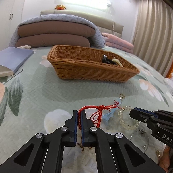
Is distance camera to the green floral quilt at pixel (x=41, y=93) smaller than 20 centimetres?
Yes.

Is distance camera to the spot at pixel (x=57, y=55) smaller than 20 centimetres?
No.

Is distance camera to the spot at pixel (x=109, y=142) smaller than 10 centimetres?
Yes.

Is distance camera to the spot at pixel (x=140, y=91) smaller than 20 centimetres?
No.

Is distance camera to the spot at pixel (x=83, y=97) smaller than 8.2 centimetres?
No.

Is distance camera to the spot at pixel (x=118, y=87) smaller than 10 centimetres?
No.

